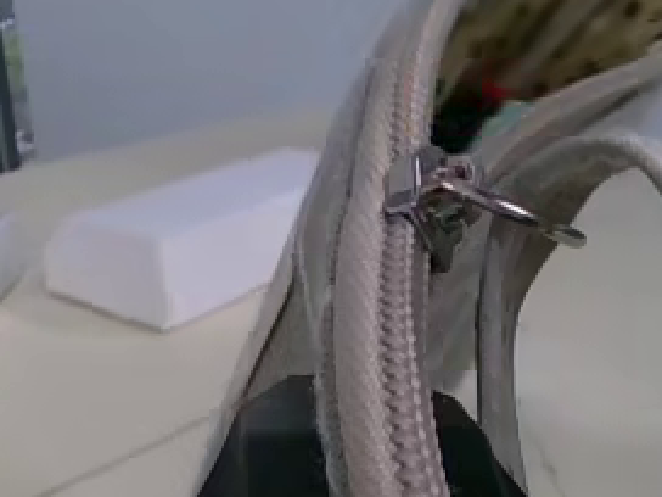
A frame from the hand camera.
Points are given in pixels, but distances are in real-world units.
> how far between the spot at pixel column 397, row 286 and the spot at pixel column 142, row 269
0.349 m.
> Using depth, how far is the spot at pixel column 400, row 478 from the spot at pixel column 149, row 252?
0.353 m.
> The spot at pixel column 390, row 181 to the spot at pixel column 154, row 347, how far?
0.331 m.
> Depth to the spot at pixel column 149, row 252, please.
0.404 m.
> the depth at the spot at pixel column 390, row 181?
0.078 m.
> From the camera's point of view, which is nearer: the spot at pixel column 142, row 269 or the spot at pixel column 400, row 478?
The spot at pixel column 400, row 478.
> Which of the two, the spot at pixel column 397, row 286 or the spot at pixel column 74, row 488, is further from the camera?
The spot at pixel column 74, row 488.
> Quick one: depth of the spot at pixel column 154, row 347?
0.396 m.
